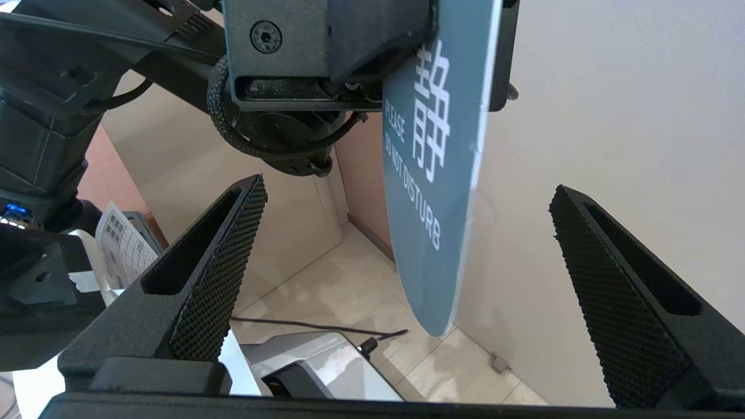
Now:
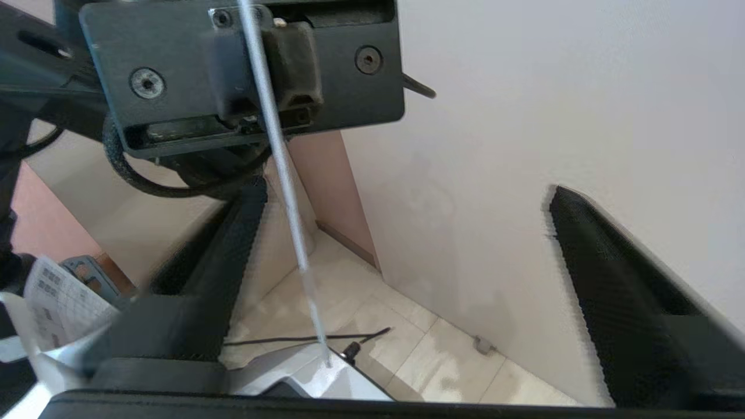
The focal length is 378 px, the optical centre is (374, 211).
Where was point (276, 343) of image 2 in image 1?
[294, 326]
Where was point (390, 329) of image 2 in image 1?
[407, 331]
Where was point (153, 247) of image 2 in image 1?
[194, 214]
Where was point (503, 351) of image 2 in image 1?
[517, 372]
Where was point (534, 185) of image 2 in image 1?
hidden
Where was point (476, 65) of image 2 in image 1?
[548, 80]
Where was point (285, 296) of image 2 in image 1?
[307, 282]
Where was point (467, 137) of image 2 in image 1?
[523, 150]
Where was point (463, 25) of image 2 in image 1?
[541, 38]
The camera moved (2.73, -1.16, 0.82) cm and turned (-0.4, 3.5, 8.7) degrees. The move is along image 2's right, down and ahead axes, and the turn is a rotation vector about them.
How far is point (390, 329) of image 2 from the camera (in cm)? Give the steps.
Same point in image 1: (407, 331)
Lens distortion: small
With the camera's turn undone = (407, 331) rotated by (0.4, -3.5, -8.7) degrees = (401, 323)
Parallax in x = 401 - 390 = 11 px
Pixels from centre = 401 - 374 = 27 px
Depth = (focal length * move right - pixels from centre * move ahead) / parallax = (378 * 2.73 - 27 * 0.82) / 11 = (1031.94 - 22.14) / 11 = 1009.8 / 11 = 91.8 cm
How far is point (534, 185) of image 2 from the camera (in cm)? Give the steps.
Same point in image 1: hidden, so can't triangulate
Depth by eye ≈ 44.7 cm
